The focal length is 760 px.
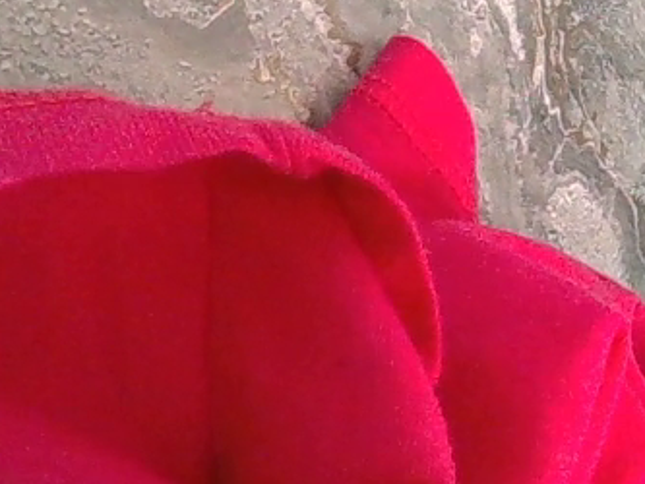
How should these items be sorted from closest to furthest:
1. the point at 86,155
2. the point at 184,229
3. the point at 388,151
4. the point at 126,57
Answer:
the point at 86,155, the point at 184,229, the point at 126,57, the point at 388,151

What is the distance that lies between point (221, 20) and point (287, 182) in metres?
0.053

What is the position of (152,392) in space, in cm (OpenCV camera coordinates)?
(-2.6, 2.3, 12.2)

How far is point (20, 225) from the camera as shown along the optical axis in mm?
113

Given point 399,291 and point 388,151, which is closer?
point 399,291

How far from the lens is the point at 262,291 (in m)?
0.119

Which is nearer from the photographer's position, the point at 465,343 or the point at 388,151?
the point at 465,343

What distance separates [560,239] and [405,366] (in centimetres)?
15.1

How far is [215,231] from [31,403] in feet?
0.119

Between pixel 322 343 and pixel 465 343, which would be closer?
pixel 322 343

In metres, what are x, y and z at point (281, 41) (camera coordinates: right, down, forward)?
(-0.008, -0.043, 0.165)

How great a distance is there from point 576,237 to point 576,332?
0.399ft

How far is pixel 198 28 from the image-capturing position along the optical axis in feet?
0.503

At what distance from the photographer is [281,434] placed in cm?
11.0

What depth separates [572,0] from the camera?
227 millimetres

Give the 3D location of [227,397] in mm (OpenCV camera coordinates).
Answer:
(-14, 24, 120)

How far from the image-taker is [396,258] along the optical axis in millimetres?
116

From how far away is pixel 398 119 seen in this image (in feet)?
0.556

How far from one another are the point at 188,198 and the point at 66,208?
1.8cm

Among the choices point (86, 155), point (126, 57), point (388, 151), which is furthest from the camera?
point (388, 151)

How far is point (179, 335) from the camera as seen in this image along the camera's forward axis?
124 mm

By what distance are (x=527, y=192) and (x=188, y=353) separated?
135 millimetres

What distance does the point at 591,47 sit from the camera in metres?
0.236
